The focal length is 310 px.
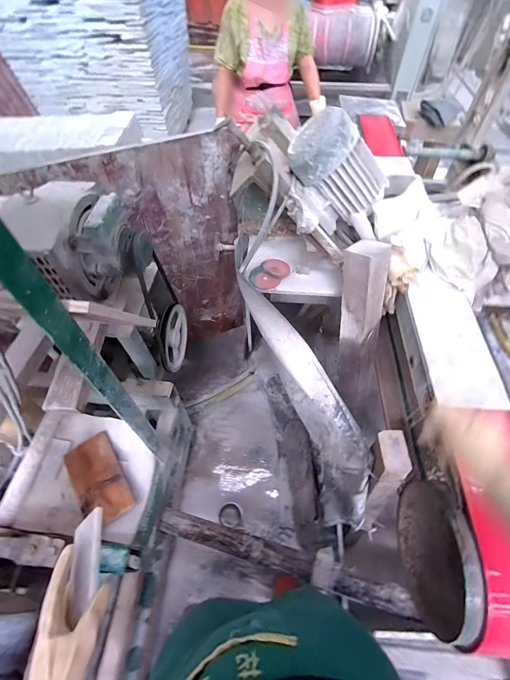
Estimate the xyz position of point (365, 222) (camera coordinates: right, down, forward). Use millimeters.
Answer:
(266, -284, 758)

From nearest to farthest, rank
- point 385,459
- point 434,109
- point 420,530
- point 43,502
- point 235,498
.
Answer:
point 385,459 → point 420,530 → point 43,502 → point 235,498 → point 434,109

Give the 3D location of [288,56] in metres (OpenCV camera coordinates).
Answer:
(0.137, -1.155, 1.279)

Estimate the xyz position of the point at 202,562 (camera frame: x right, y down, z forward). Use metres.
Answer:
(-0.176, 0.753, 1.063)

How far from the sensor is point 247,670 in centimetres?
31.1

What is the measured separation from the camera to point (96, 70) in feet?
6.32

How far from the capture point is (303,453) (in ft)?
3.73

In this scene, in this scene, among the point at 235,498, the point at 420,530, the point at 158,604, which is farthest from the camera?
the point at 235,498

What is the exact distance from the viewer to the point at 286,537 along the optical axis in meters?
1.12

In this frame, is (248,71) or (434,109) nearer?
(248,71)

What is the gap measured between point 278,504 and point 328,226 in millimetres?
999

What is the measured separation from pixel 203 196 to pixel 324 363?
807mm

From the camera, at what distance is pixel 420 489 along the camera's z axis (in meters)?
0.74

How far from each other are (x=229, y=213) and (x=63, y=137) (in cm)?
65.0

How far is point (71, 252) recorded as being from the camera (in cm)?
62.1

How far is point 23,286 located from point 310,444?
3.257 feet

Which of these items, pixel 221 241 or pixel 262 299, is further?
pixel 221 241

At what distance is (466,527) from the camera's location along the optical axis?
20.67 inches

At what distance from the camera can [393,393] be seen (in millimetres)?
942

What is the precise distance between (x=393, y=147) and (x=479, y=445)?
4.241 ft

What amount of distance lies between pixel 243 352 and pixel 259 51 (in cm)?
126.7

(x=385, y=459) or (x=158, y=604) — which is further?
(x=158, y=604)

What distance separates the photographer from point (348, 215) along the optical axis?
75.0 cm
